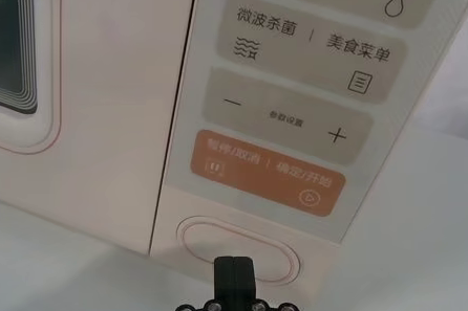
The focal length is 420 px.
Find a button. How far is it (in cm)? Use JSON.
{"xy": [209, 238], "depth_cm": 18.8}
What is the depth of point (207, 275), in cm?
20.2
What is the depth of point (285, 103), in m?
0.144
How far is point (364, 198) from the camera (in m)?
0.156
